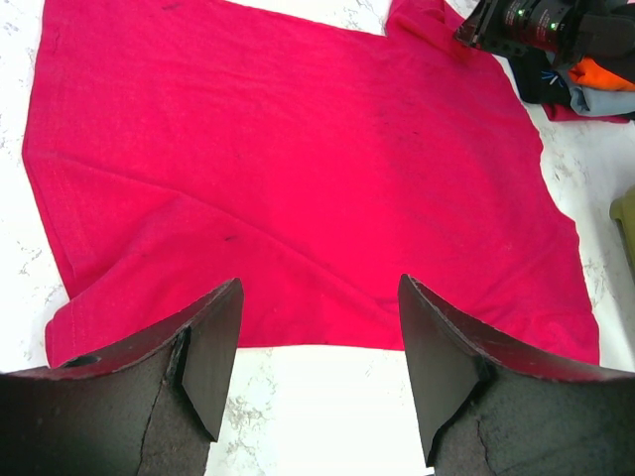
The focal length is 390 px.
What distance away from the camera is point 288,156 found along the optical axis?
16.77 inches

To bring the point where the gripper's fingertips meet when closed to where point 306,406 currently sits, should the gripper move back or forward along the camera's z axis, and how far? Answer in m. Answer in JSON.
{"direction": "forward", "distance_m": 0.198}

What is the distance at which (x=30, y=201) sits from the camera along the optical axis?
318 millimetres

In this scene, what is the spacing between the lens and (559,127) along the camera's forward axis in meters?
0.647

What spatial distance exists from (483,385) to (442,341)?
2.5 centimetres

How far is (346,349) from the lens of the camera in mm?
379

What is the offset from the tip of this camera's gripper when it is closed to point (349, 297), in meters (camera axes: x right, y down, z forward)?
(0.029, 0.039, 0.243)

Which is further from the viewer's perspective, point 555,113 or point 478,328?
point 555,113

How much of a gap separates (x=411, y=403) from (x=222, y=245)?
0.792 feet

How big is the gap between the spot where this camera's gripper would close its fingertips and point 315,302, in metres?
0.235

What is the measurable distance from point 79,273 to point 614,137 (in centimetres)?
86.2

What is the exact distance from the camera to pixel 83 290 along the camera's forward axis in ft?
1.011

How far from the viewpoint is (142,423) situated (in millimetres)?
68

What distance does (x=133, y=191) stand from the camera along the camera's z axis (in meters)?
0.349

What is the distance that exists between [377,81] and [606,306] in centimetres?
45.0

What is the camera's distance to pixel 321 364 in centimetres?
36.5

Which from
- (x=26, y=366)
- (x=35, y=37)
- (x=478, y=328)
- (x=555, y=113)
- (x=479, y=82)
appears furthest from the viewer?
(x=555, y=113)

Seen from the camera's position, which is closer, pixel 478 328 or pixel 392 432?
pixel 478 328

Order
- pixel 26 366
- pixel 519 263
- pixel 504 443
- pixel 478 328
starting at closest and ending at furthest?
pixel 504 443, pixel 478 328, pixel 26 366, pixel 519 263

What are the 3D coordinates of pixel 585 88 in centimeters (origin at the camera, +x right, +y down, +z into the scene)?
(40.3, -23.2, 58.9)

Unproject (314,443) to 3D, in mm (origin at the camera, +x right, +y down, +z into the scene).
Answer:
(-8, 180, 339)

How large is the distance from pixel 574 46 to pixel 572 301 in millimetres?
316

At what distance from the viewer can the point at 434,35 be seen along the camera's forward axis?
58.6 centimetres

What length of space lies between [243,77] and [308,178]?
0.138 metres

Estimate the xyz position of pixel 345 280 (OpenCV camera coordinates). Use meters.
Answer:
(0.023, 0.042, 0.402)

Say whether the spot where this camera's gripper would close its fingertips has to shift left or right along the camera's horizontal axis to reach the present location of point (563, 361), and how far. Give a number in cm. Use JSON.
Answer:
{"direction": "right", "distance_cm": 4.9}

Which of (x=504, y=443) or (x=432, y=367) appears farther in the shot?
(x=432, y=367)
